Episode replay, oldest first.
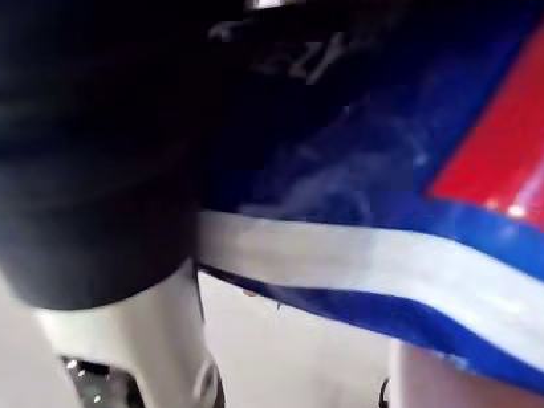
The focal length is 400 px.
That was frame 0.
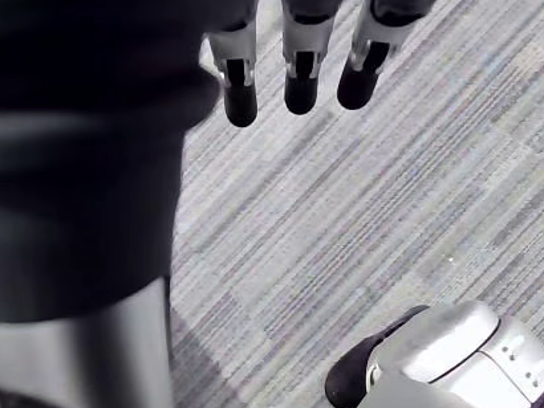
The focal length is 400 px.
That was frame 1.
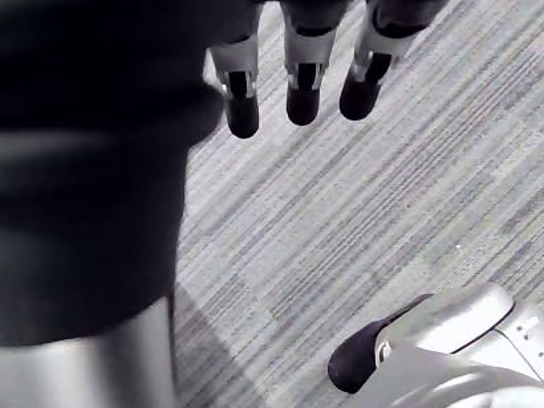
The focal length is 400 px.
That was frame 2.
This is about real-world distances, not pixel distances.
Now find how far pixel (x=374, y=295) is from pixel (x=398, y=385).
about 345 mm
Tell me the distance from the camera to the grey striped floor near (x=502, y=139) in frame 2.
about 586 mm
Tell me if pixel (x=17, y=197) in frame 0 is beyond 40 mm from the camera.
yes
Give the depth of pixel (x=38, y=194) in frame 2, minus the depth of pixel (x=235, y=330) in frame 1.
-553 mm
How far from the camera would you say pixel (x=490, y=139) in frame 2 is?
about 590 mm
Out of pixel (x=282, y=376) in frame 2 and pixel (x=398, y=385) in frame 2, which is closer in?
pixel (x=398, y=385) in frame 2
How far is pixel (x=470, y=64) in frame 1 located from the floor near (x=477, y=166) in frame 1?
about 165 mm
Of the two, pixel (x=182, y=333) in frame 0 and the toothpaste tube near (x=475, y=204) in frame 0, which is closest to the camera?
the toothpaste tube near (x=475, y=204) in frame 0
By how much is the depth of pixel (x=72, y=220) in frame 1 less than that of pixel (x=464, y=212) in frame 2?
508 mm
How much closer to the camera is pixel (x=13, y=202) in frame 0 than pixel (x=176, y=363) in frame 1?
560 mm
